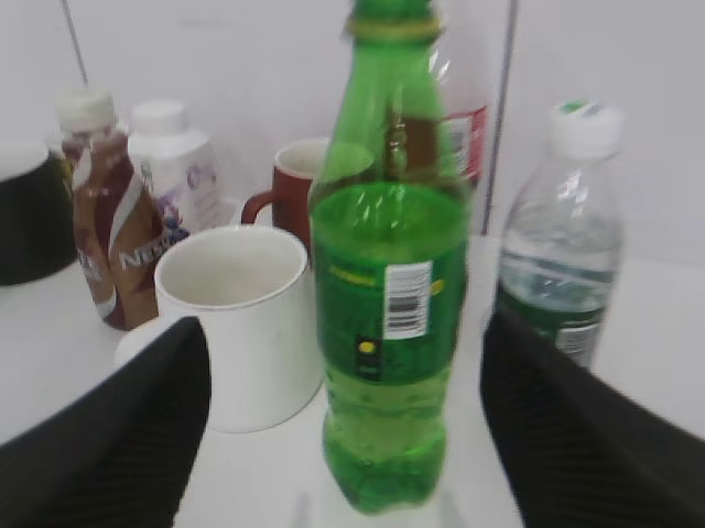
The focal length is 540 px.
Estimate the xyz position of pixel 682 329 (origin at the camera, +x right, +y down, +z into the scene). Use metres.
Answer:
(0.189, 0.050, 0.315)

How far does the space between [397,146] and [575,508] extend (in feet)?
0.34

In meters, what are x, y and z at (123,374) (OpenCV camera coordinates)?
(-0.039, 0.022, 0.093)

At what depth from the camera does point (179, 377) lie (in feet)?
0.33

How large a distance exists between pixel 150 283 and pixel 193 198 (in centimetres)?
10.3

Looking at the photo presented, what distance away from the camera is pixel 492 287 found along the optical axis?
379 mm

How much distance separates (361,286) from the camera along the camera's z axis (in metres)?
0.16

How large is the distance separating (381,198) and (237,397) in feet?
0.46

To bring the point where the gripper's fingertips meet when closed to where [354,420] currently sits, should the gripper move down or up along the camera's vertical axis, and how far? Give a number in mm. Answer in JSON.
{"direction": "down", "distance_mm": 38}

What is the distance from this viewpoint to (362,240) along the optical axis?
0.511 ft

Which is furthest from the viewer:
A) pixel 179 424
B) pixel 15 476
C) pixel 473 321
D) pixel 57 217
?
pixel 57 217

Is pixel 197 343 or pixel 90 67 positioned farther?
pixel 90 67

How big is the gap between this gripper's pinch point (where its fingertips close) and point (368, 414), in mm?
76

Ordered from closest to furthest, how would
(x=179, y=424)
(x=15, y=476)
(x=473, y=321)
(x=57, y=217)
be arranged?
(x=15, y=476) → (x=179, y=424) → (x=473, y=321) → (x=57, y=217)

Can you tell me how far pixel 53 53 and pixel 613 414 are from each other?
58.3 centimetres

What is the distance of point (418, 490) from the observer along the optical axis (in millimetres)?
224

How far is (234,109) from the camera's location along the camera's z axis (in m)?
0.49

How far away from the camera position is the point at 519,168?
438 mm

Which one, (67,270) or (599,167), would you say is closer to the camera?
(599,167)

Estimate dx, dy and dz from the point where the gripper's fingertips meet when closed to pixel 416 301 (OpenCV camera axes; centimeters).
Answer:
(2.0, -0.8, 3.9)

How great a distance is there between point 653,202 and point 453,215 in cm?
32.2

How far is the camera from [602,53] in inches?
14.77

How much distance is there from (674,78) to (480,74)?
12.9 centimetres

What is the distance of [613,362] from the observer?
0.965 ft

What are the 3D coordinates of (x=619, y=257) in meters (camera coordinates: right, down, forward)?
(0.130, 0.007, 0.267)

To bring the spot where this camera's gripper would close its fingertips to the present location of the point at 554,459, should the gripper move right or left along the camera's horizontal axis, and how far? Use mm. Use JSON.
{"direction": "right", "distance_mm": 33}

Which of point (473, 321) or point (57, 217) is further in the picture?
point (57, 217)
